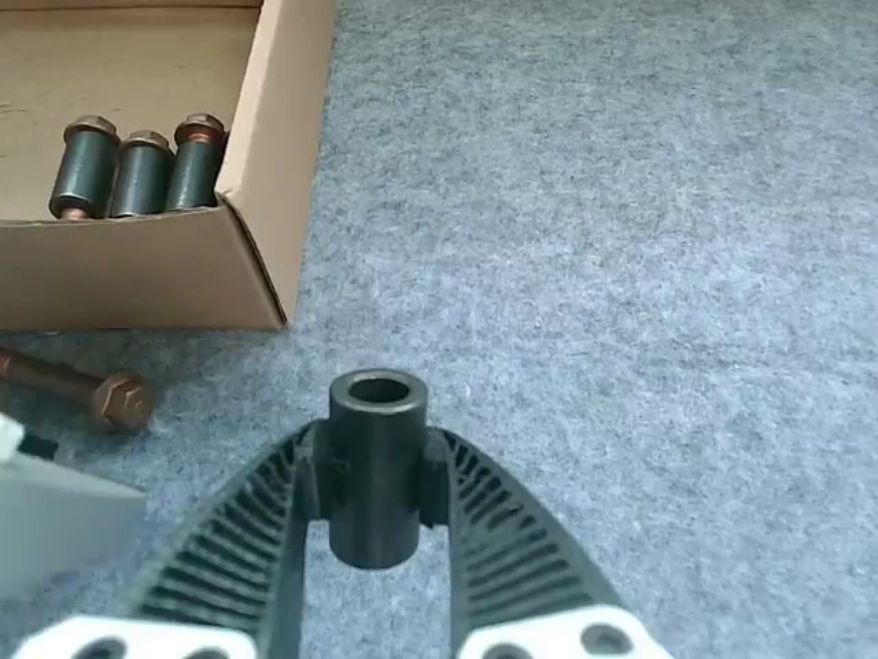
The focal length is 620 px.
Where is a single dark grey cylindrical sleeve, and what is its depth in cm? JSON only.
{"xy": [376, 412], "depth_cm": 11.4}
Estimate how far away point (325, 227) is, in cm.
23.1
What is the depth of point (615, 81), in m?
0.27
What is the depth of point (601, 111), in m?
0.26
